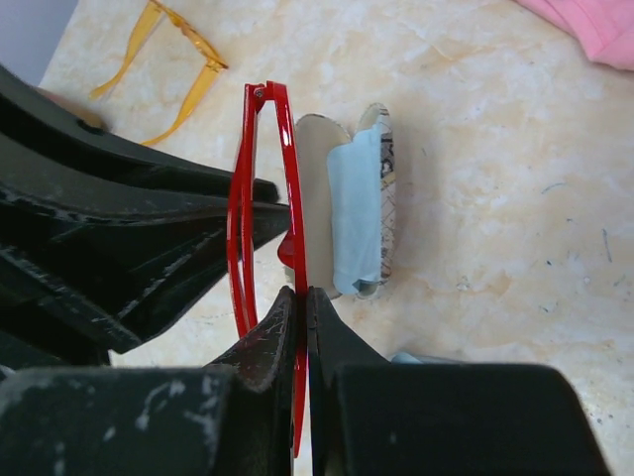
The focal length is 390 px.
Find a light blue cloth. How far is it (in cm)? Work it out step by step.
Location: (355, 161)
Opposite edges: (354, 137), (354, 294)
Span in pixels = 294 - 137 = 157 px
Real span: about 14.2 cm
Depth = focal length * real span / span in pixels = 390 * 14.2 / 157 = 35.3 cm
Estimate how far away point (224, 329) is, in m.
0.375
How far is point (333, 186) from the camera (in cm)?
35.5
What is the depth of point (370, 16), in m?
0.383
